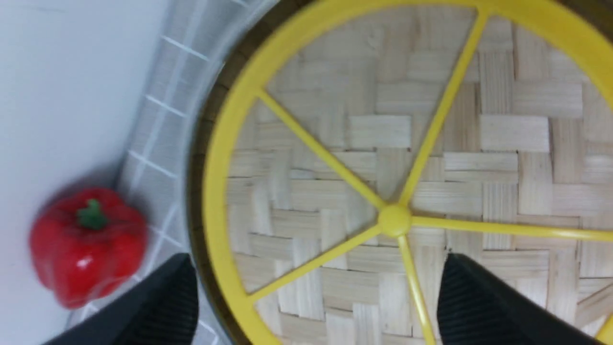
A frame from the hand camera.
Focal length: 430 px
To slide the central knob seen at 394,219 away from the lid seen at 503,134, which way should I push it, right or left, from the camera's view? left
Where, left or right, would the lid seen at 503,134 be in a top-bottom flipped copy of the picture? right
